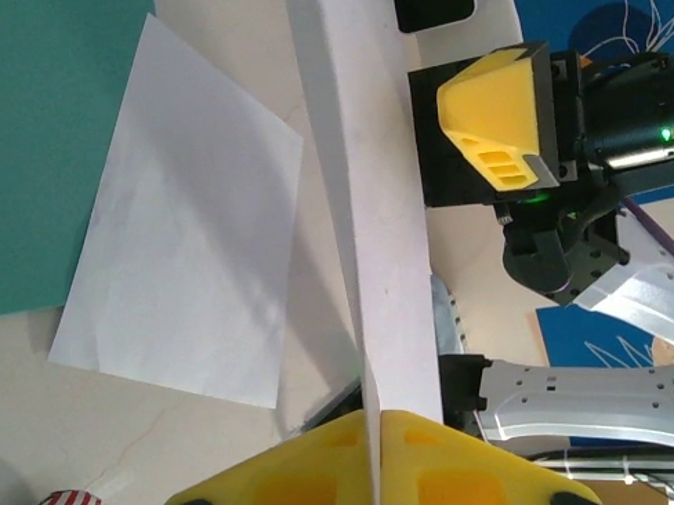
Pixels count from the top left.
dist pixel (495, 286) to the folder located at (13, 113) (centimetres): 68
closer to viewer the folder located at (13, 113) vs pixel (540, 122): pixel (540, 122)
real distance pixel (464, 199) to pixel (305, 449) (centimetres): 20
pixel (495, 286) depth estimate (centimetres): 84
deeper object, pixel (94, 189) vs pixel (609, 170): pixel (94, 189)
pixel (206, 232) distance from viewpoint (centimetres): 47
pixel (305, 449) depth (centimetres): 8
